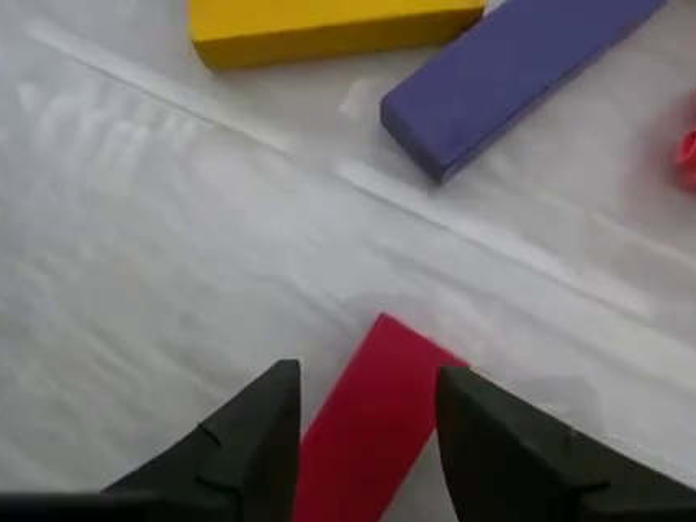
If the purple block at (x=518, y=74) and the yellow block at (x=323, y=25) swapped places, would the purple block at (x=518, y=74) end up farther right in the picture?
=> no
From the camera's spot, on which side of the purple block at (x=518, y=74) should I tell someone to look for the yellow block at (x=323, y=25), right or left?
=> left
